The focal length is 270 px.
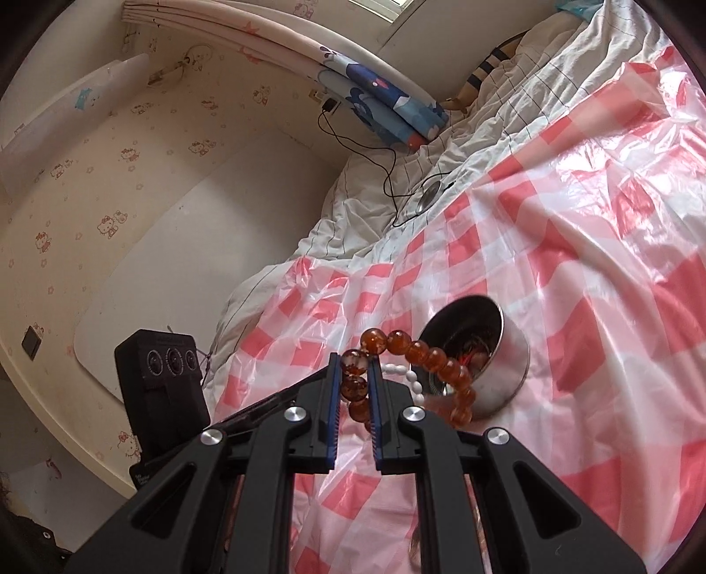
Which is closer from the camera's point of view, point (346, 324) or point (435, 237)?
point (435, 237)

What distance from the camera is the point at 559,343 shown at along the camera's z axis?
159mm

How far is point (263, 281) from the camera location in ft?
1.959

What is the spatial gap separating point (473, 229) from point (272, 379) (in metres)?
0.405

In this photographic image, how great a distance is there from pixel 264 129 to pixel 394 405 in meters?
1.443

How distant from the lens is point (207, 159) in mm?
933

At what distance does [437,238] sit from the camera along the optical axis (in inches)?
17.10

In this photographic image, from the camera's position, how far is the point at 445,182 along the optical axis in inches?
23.18

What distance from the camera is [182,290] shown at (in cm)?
75.2

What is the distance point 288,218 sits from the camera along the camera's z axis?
1036mm

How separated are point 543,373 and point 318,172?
1253 millimetres

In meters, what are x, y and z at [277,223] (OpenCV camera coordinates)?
(-0.302, -0.284, 1.004)

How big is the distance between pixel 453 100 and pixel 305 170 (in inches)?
28.77

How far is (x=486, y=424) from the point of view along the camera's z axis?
178 mm

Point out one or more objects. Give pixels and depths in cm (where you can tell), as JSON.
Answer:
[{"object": "white bracelet", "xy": [411, 378]}, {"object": "tin", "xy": [514, 371], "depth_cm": 17.2}, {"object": "amber bracelet", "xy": [437, 358]}]

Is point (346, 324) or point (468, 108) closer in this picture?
point (346, 324)

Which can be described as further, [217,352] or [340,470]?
[217,352]

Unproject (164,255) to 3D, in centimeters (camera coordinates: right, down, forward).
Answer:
(-64.1, -13.6, 74.7)
